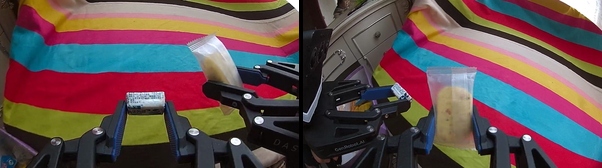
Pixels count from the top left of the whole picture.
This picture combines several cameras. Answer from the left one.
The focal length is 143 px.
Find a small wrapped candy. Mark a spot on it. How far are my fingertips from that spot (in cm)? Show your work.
Where the fingertips would meet: pixel (144, 104), depth ≈ 13.1 cm
Small wrapped candy: pixel (145, 103), depth ≈ 11.0 cm
Forward = object depth - fingertip depth = 11.0 - 13.1 = -2.1 cm
Right of the fingertips ≈ 0.1 cm
Down from the fingertips ≈ -0.6 cm
Total distance = sqrt(forward^2 + right^2 + down^2) = sqrt((-2.1)^2 + 0.1^2 + (-0.6)^2) = 2.2 cm
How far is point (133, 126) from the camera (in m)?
0.174
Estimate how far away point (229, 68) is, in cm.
12.3
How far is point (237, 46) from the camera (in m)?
0.294
